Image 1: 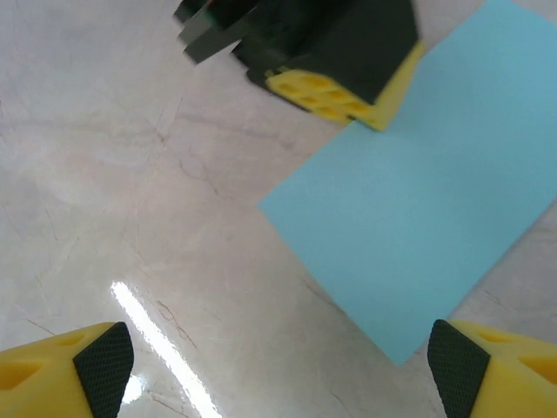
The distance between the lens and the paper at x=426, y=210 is 17.4 cm.
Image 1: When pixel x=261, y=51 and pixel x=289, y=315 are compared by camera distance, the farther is pixel x=289, y=315.
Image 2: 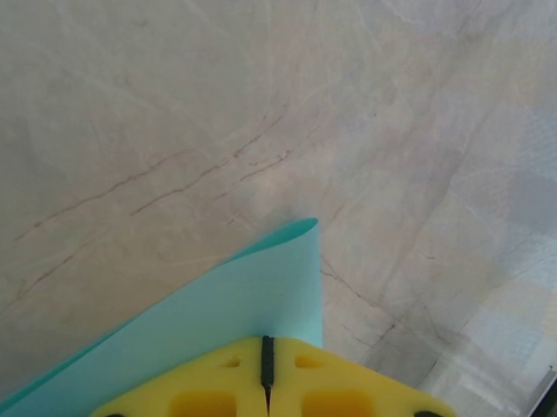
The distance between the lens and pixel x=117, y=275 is 6.4 cm.
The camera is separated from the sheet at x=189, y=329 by 7.8 cm.
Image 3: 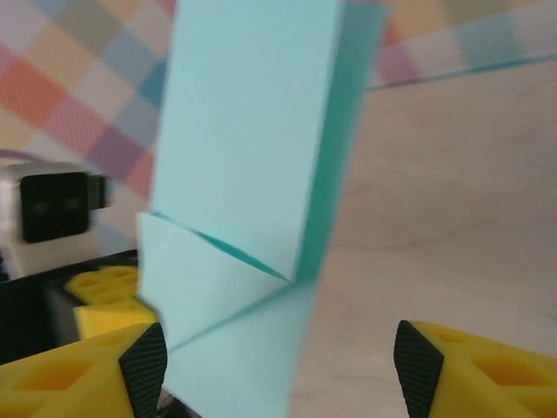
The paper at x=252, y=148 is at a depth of 12.3 cm.
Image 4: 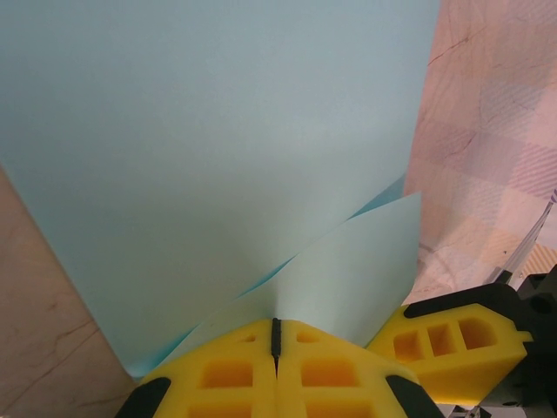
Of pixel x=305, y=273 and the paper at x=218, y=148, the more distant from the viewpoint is pixel x=305, y=273.
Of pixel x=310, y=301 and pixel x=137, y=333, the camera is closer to pixel x=137, y=333.
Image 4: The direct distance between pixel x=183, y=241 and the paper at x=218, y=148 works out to 1.8 cm.
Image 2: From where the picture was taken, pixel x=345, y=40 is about 7.8 cm away.
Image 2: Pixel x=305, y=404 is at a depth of 7.0 cm.
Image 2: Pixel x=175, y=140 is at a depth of 6.2 cm.
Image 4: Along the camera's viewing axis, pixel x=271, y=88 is 6.2 cm out.
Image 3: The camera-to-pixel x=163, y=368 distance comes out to 9.4 cm.
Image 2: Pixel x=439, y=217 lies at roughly 13.3 cm from the camera.
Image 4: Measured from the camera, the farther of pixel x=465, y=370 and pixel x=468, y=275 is pixel x=468, y=275.
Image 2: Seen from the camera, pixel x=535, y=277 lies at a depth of 24.6 cm.
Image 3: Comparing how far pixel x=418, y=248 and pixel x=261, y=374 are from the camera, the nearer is pixel x=261, y=374.
